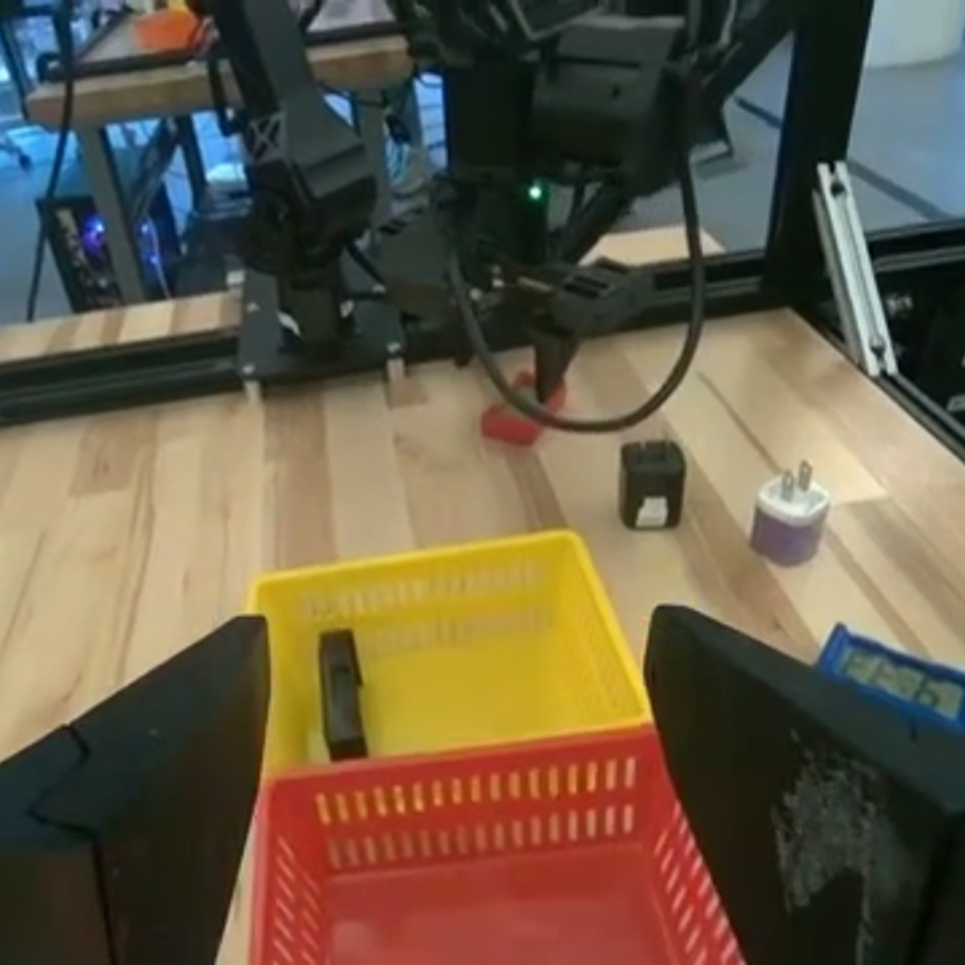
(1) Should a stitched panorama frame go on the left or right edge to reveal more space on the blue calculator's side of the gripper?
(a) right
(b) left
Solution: (a)
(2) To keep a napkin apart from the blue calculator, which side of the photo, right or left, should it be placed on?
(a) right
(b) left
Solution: (b)
